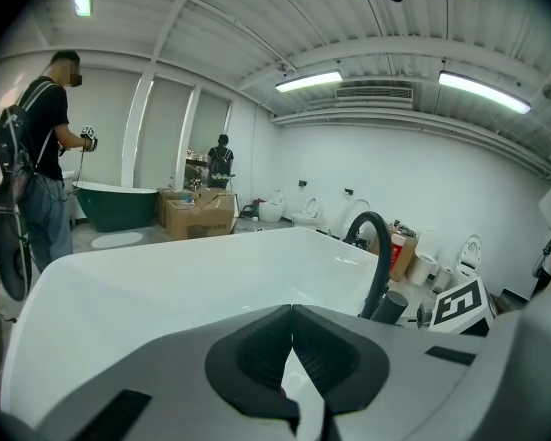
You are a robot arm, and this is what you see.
Give me the depth of pixel <282, 267>. Use m. A rough figure will do.
Somewhere near 1.1 m.
Give me the depth of pixel <216, 108>. Use m. A rough figure will do.
Somewhere near 3.3 m.
Give me the depth of pixel <316, 156>. Use m. A rough figure will do.
Somewhere near 3.9 m.
Give me the depth of pixel <208, 285>. Use m. A rough figure will do.
Somewhere near 0.7 m.
Give me the depth of pixel <406, 180>. Use m. A rough figure will do.
Somewhere near 2.5 m.
Give me the depth of pixel <238, 196>. Use m. A rough figure will do.
Somewhere near 4.4 m.
